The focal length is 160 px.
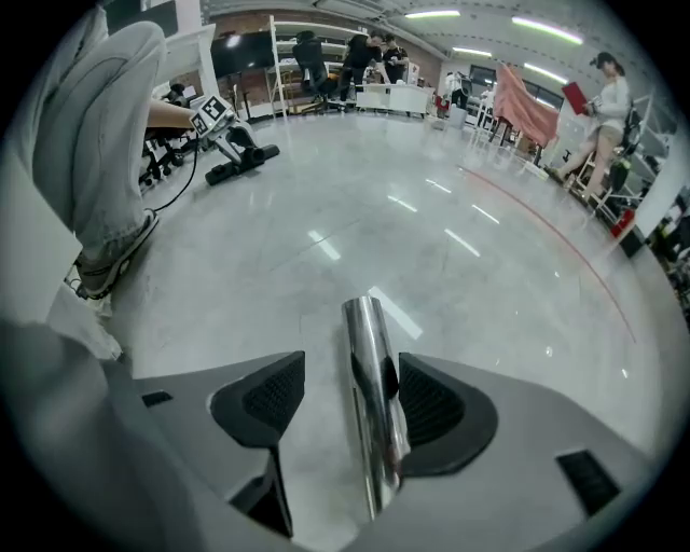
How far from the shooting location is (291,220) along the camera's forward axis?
240 millimetres

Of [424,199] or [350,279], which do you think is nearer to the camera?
[350,279]

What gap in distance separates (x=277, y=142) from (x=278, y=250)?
0.748m

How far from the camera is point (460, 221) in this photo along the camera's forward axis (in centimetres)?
23.7

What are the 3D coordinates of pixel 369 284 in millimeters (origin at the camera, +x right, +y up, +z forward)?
(22, -10, 173)

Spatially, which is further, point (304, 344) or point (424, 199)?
point (424, 199)

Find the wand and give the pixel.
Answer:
[369,355]

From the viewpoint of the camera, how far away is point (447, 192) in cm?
29.5

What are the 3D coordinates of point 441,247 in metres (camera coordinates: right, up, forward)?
(0.126, 0.037, 0.203)

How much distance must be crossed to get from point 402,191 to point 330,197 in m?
0.140

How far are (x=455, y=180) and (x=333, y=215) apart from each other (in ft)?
1.121

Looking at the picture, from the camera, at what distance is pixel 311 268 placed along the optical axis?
0.186 m

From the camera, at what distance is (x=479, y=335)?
134mm

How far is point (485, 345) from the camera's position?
128 mm

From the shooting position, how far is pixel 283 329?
145mm

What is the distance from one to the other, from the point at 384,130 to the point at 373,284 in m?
0.959

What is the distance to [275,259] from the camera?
0.640 feet

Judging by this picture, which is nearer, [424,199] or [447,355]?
[447,355]
